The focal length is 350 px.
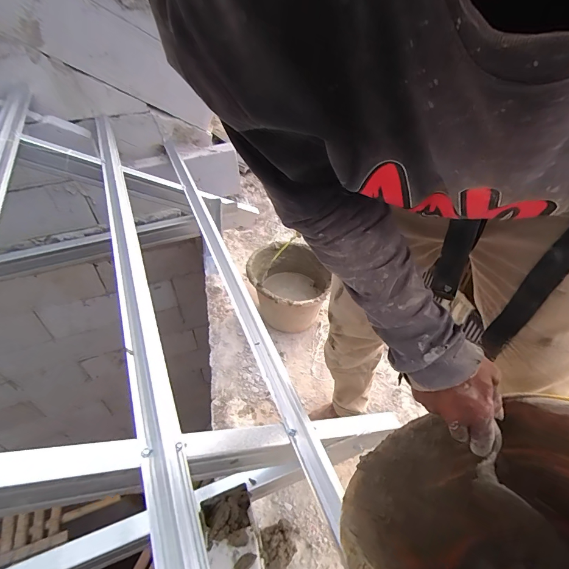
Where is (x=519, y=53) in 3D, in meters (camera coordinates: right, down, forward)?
(0.079, -0.077, 0.116)

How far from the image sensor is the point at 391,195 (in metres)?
0.25

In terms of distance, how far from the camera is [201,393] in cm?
244.4

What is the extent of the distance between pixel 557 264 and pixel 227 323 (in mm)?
865

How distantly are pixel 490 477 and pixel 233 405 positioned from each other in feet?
2.13

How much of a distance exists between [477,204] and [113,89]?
149.1cm

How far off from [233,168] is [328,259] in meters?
1.20

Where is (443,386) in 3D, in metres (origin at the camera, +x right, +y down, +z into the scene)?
(0.159, 0.102, 0.347)

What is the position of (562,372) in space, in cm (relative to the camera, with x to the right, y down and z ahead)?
(34.0, 10.8, 42.5)

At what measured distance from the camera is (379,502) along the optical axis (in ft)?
1.32

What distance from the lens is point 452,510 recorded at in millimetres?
443

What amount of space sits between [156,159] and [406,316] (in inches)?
52.13

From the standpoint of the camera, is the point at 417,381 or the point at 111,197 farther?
the point at 111,197

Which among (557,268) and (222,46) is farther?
(557,268)

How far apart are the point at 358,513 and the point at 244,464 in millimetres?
211

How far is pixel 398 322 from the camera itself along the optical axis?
350 mm

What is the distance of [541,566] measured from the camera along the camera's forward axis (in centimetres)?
39.3

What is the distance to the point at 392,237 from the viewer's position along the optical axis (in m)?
0.35

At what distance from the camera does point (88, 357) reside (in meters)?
1.83

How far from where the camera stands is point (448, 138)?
183mm

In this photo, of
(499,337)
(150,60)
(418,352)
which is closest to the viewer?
(418,352)

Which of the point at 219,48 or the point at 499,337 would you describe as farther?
the point at 499,337

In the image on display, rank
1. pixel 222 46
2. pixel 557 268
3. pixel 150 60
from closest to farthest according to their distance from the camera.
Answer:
pixel 222 46 → pixel 557 268 → pixel 150 60
